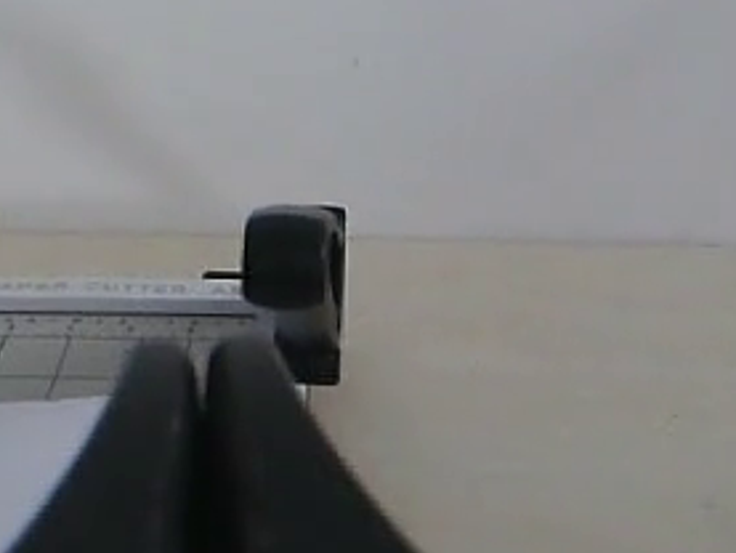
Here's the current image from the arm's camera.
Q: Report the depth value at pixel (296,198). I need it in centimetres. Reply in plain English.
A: Maybe 70.5 centimeters.
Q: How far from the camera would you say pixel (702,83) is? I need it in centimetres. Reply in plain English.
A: It's about 67.8 centimeters away.
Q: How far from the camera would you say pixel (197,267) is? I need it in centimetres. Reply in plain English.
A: 68.2 centimeters or so.
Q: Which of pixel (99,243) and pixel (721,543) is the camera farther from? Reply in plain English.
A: That's pixel (99,243).
